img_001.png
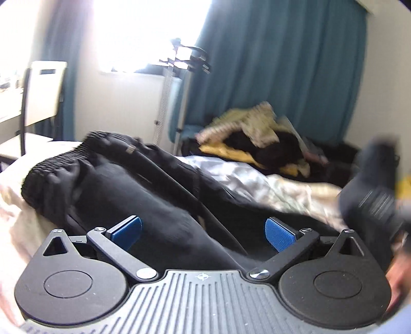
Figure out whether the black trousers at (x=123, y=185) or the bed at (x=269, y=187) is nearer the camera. black trousers
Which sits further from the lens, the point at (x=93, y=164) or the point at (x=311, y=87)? point at (x=311, y=87)
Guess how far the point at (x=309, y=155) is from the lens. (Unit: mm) 1277
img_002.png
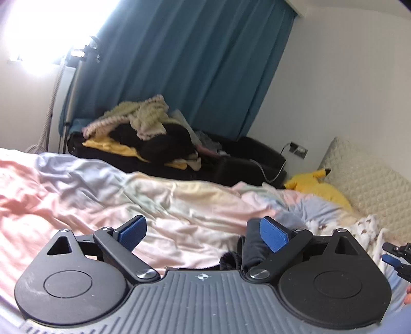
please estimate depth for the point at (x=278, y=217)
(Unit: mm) 544
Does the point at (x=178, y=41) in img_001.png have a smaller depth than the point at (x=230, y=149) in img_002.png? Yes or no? Yes.
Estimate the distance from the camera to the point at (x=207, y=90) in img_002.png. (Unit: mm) 1563
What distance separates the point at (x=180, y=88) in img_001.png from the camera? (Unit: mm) 1193
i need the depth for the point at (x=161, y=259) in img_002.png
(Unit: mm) 311
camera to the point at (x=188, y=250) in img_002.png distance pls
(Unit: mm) 361
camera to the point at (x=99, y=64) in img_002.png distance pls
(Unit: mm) 1073
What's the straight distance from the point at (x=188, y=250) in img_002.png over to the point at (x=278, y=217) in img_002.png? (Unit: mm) 319
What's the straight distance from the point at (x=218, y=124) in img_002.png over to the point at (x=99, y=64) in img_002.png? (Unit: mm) 1173
